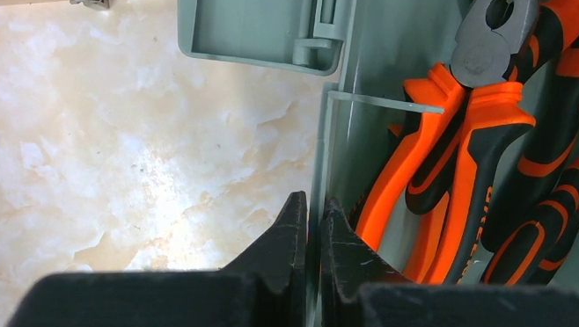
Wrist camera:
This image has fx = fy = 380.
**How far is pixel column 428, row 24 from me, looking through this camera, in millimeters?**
180 millimeters

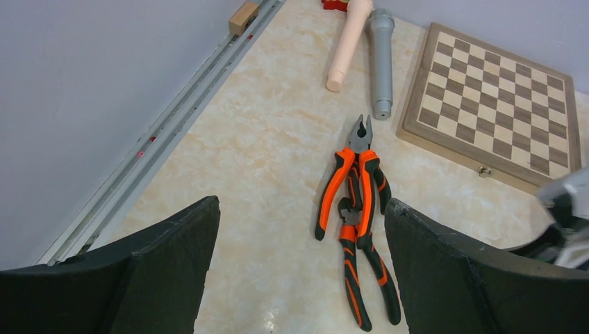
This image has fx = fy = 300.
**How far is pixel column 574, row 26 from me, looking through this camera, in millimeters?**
518 millimeters

